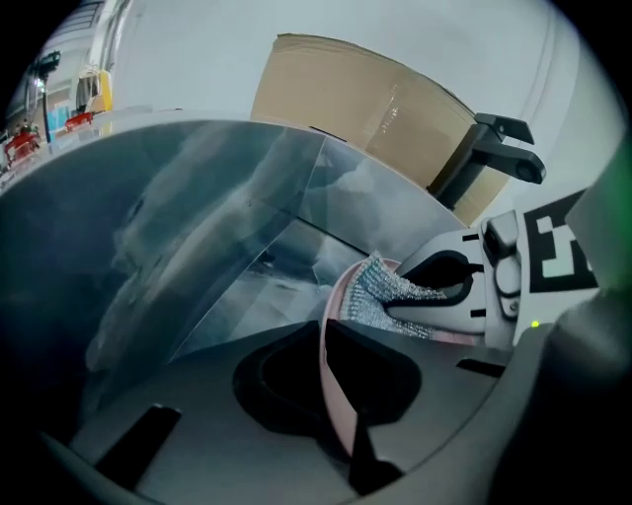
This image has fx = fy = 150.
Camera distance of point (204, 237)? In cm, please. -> 6.3
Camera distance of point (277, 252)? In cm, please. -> 16.8
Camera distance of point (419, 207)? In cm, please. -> 16.7
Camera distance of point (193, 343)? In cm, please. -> 7.4
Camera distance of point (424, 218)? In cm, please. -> 17.2
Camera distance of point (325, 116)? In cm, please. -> 23.6
